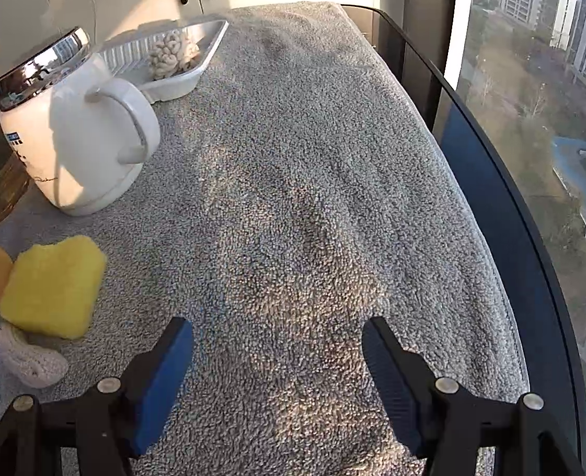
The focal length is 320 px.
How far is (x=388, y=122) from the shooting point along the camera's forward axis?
0.759 feet

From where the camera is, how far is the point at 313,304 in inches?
5.85

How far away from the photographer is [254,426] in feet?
0.383

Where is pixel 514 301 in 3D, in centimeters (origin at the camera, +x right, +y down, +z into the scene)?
(12.3, 3.4, 14.5)

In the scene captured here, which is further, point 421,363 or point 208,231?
point 208,231

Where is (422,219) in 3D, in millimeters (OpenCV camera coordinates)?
(74, -10, 174)

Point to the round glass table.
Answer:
[490, 170]

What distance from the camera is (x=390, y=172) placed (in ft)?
0.649

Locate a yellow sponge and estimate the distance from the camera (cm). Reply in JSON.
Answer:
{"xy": [54, 288], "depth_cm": 13.3}

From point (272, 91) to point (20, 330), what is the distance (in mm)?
271

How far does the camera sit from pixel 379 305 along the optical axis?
0.146 meters

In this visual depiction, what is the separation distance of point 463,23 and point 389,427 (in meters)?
0.745

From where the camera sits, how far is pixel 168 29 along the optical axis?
18.39 inches

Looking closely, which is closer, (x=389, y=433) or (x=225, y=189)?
(x=389, y=433)

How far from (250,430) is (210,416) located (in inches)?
0.74

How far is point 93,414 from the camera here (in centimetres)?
5.7

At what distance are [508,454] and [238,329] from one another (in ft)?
0.399

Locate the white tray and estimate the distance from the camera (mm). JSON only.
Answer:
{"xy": [176, 87], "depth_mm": 260}

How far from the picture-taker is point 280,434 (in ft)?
0.376

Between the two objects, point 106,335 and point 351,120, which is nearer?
point 106,335
